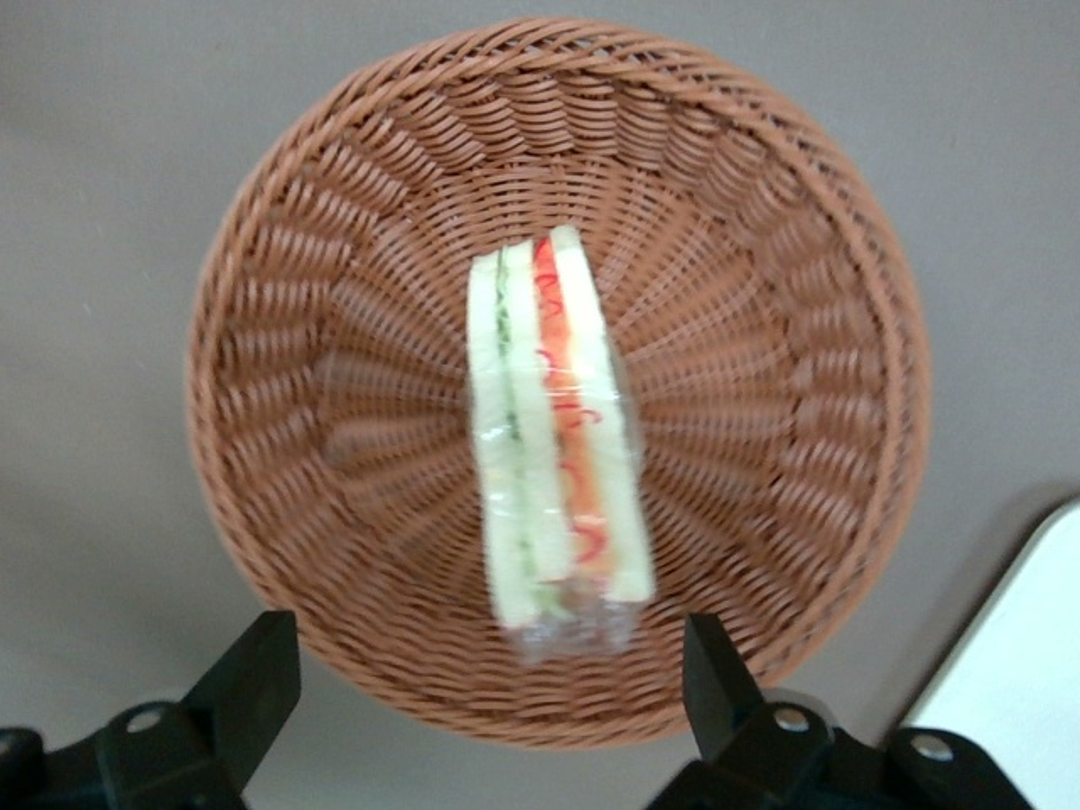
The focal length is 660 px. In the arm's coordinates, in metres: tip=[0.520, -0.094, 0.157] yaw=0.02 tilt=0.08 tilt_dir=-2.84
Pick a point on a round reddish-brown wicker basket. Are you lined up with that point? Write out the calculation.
Round reddish-brown wicker basket: pixel (755, 279)
Spot straight below the gripper: (512, 567)
Offset right in the picture ≈ 0.093 m
Offset up in the picture ≈ 0.084 m
Picture right, in the arm's axes = (cos(yaw), sin(yaw)) = (cos(0.02), sin(0.02)) = (1.000, 0.020)
Picture up, in the arm's axes = (-sin(yaw), cos(yaw)) = (-0.020, 1.000)
Move = offset right · picture right + offset up · picture up = 0.093 · (1.000, 0.020) + 0.084 · (-0.020, 1.000) = (0.091, 0.086) m
Target = tip + move = (0.520, -0.094) + (0.091, 0.086) = (0.611, -0.008) m
Length of the move = √(0.091² + 0.086²) = 0.125 m
Lined up (within 0.02 m)? 0.125 ≥ 0.02, so no
